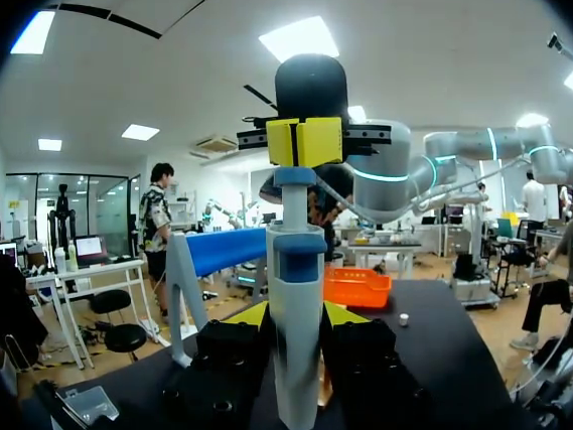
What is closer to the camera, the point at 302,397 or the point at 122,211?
the point at 302,397

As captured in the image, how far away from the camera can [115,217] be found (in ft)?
14.19

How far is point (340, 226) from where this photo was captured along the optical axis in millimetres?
4693

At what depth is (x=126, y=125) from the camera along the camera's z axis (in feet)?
8.33

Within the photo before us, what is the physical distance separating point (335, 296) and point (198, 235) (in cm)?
48.1

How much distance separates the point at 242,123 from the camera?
10.815ft

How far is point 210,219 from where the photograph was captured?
123.42 inches

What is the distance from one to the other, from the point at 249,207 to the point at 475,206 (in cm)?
348.4

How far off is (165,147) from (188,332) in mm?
3789

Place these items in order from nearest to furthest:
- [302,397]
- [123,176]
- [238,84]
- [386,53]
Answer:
[302,397]
[386,53]
[238,84]
[123,176]

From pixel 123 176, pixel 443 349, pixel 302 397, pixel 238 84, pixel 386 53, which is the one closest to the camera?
pixel 302 397

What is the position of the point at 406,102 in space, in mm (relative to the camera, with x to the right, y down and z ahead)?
(1726, -1675, 2453)

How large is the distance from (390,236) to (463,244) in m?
3.18

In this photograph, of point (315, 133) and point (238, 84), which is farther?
point (238, 84)

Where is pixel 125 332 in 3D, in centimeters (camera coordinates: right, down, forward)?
(-101.5, 71.5, 89.2)

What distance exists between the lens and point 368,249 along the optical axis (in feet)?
5.90

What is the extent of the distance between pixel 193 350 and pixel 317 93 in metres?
0.52

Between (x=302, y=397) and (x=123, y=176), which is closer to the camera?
(x=302, y=397)

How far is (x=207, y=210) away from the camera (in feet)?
9.72

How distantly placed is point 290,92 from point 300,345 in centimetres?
19.7

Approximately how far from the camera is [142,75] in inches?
61.38

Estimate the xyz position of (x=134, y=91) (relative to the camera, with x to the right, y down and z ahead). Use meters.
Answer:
(-1.870, -1.533, 1.788)

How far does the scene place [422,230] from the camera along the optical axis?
4.42m
